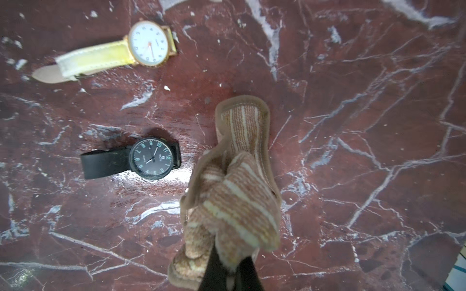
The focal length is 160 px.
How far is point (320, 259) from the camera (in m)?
0.213
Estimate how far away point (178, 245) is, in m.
0.201
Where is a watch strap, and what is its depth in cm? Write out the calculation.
Pixel: (102, 163)
Opposite edges: (104, 151), (109, 175)
Apparent size = √((109 - 104)² + (175 - 151)²) = 25 px
Physical size ≈ 2.1 cm
Depth = focal length × physical size / apparent size = 160 × 2.1 / 25 = 13.4 cm
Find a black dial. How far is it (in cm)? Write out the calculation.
Pixel: (151, 155)
Opposite edges: (151, 137), (151, 179)
Apparent size = 179 - 137 = 42 px
Physical size ≈ 3.9 cm
Depth = focal length × physical size / apparent size = 160 × 3.9 / 42 = 14.9 cm
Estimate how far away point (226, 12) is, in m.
0.135
